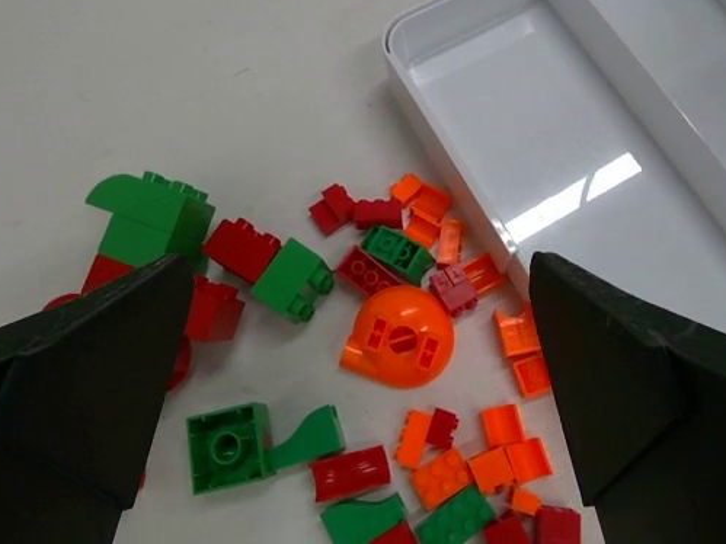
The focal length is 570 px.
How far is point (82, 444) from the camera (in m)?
0.10
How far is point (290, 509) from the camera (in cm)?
24.9
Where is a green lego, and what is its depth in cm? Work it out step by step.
Pixel: (230, 441)
Edge pixels: (190, 452), (270, 444)
Size in pixels = sqrt((270 - 190)^2 + (452 - 444)^2) = 80 px
Physical size: about 3.4 cm
Depth = focal length * physical size / size in pixels = 570 * 3.4 / 80 = 24.2 cm
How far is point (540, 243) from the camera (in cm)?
27.7
